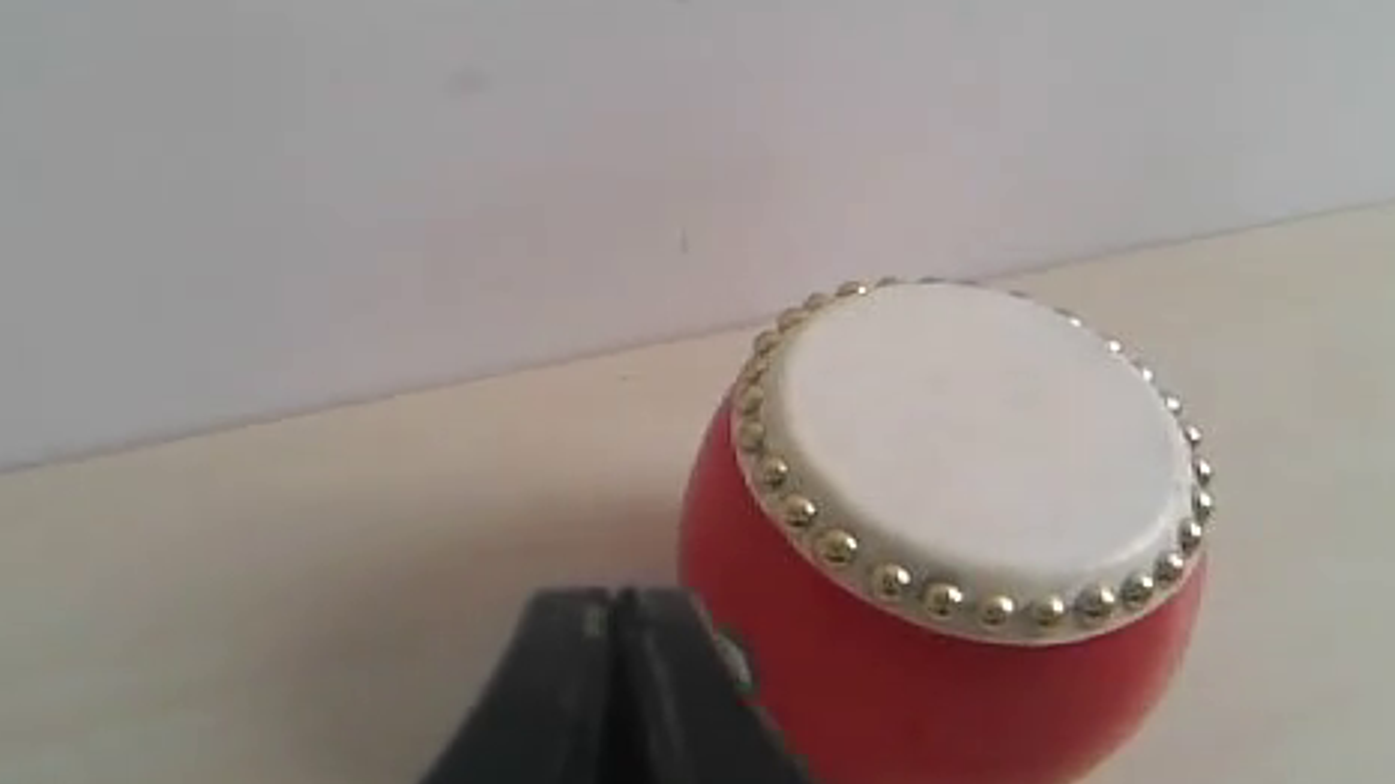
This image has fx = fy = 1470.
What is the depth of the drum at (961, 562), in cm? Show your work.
Real span ≈ 13.1 cm
Edges: (707, 436), (1173, 668)
Span in the image = √((1173 - 707)² + (668 - 436)²) = 521 px
Depth = focal length × real span / span in the image = 1470 × 13.1 / 521 = 37.0 cm
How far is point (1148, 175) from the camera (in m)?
0.591
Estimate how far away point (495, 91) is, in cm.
45.2
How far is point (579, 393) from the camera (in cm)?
53.1
